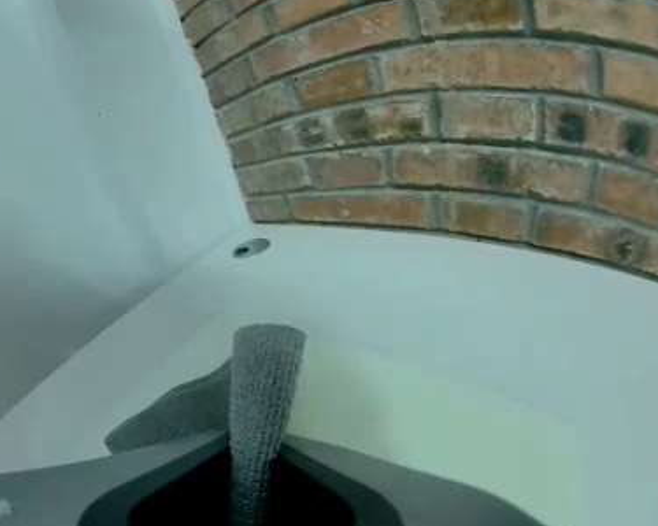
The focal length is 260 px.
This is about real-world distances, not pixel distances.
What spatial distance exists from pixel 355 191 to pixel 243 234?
9.14 inches

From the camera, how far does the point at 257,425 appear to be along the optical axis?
7.4cm

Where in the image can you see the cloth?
(250,409)

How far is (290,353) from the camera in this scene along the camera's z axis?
0.090 meters

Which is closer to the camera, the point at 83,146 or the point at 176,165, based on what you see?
the point at 83,146

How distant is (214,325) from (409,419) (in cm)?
22.6

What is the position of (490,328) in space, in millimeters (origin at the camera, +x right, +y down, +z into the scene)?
(151, 54, 233)

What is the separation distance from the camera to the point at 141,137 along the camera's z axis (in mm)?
343

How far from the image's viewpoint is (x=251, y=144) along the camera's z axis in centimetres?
44.8

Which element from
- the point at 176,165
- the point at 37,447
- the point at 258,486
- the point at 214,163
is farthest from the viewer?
the point at 214,163

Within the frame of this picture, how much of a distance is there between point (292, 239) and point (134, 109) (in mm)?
340

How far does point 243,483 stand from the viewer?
0.067 meters

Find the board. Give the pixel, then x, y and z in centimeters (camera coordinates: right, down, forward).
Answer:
(464, 426), at (10.0, 10.7, 16.1)

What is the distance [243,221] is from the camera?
542 millimetres

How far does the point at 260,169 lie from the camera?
469 mm

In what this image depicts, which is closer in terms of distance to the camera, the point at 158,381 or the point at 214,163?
the point at 158,381

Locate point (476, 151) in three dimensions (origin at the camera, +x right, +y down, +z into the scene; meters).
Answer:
(0.178, -0.134, 0.309)

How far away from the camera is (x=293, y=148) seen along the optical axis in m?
0.418

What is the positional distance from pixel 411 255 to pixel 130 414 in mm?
373
